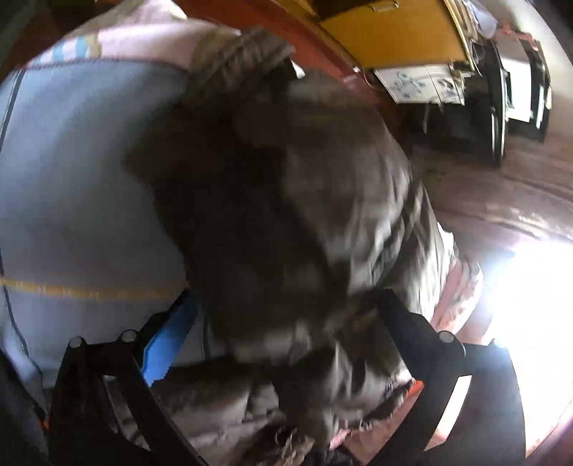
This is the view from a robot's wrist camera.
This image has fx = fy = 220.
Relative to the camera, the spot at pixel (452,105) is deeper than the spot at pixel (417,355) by 99 centimeters.
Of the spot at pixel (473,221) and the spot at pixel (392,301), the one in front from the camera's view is the spot at pixel (392,301).
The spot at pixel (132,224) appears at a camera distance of 11 centimeters.
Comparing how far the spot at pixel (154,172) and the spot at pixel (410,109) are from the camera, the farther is the spot at pixel (410,109).
